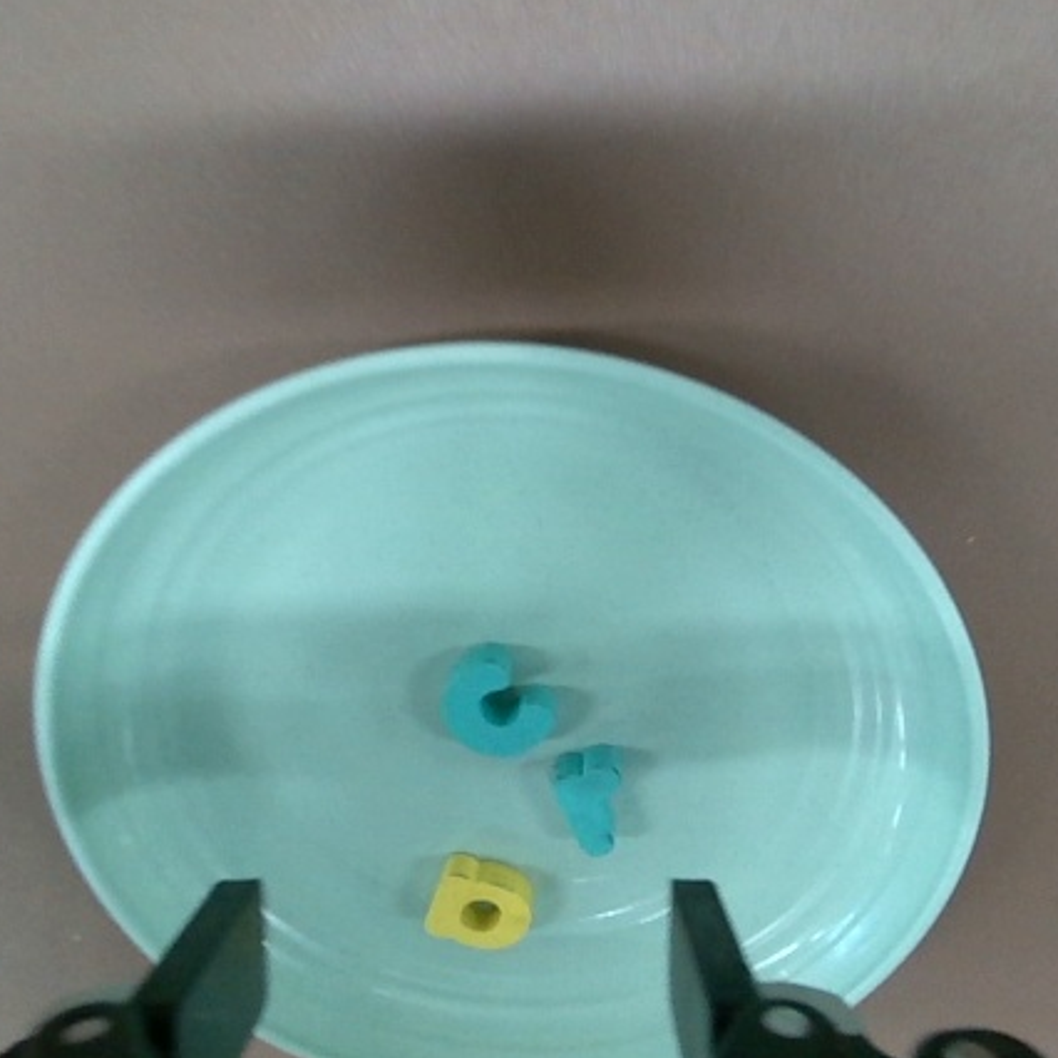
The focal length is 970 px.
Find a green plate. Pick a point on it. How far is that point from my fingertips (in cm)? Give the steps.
Where the fingertips would meet: pixel (466, 921), depth ≈ 16.4 cm
Green plate: pixel (222, 624), depth ≈ 20.7 cm
Ahead = object depth − fingertip depth = 20.7 − 16.4 = 4.3 cm
Right of the fingertips ≈ -5.5 cm
Down from the fingertips ≈ -4.8 cm
Total distance = √(ahead² + right² + down²) = √(4.3² + (-5.5)² + (-4.8)²) = 8.5 cm
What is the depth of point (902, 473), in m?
0.19
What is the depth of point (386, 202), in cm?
17.6
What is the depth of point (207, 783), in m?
0.22
